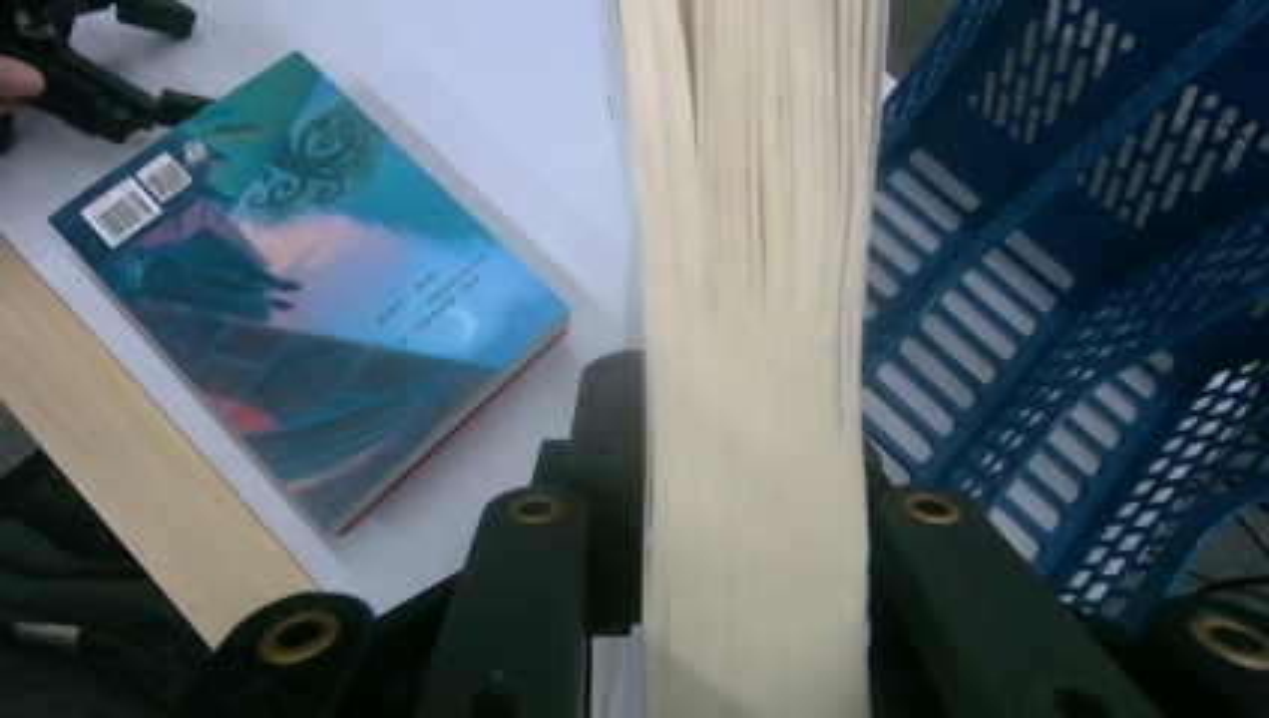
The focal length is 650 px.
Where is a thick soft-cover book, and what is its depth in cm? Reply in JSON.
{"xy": [345, 315], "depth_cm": 34.8}
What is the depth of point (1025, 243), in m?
0.440
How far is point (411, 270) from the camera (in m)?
0.357
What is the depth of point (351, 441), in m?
0.329
